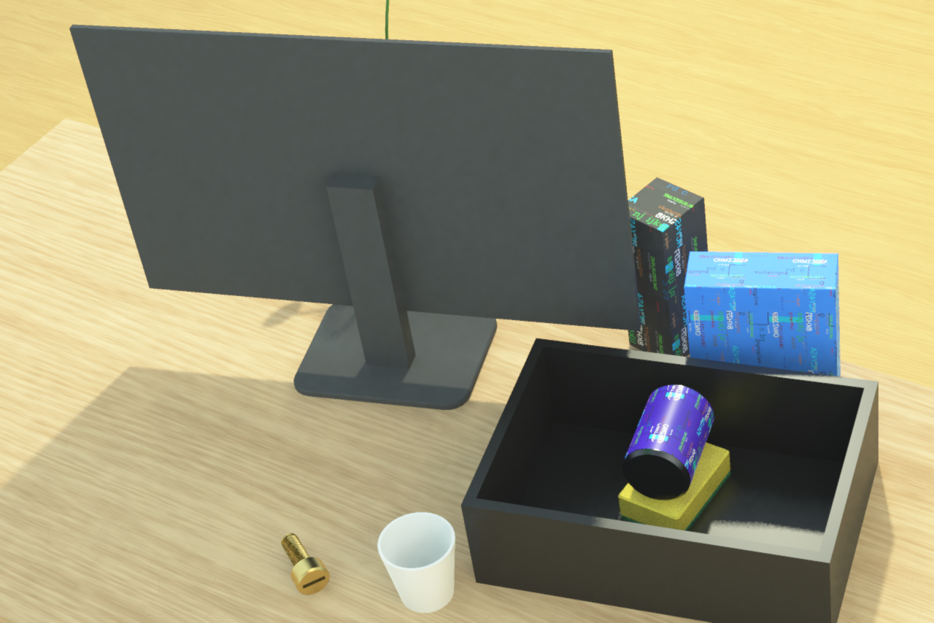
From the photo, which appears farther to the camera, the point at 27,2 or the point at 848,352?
the point at 27,2

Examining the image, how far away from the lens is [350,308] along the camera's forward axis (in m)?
2.521

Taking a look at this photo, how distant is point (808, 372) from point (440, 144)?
1.565 feet

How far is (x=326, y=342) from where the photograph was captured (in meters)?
2.479

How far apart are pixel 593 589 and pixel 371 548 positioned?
0.263 m

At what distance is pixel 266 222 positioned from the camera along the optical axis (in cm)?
236.3

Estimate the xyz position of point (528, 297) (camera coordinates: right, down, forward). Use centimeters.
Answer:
(7.0, -1.6, 232.8)

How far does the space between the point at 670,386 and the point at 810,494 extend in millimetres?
191

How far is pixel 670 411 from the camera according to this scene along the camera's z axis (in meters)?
2.160

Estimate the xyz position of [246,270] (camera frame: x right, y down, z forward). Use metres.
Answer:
(-0.262, -0.049, 2.426)

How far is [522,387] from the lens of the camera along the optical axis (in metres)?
2.211

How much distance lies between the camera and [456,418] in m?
2.362

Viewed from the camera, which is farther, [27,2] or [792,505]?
[27,2]

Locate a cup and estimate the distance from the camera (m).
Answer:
(420, 559), 2.174 m

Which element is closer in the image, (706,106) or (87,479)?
(87,479)

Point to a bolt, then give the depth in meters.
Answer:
(305, 567), 2.166 meters

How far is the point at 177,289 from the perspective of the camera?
97.68 inches

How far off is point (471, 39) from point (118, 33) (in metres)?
1.933

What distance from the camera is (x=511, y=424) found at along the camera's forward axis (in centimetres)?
217.8
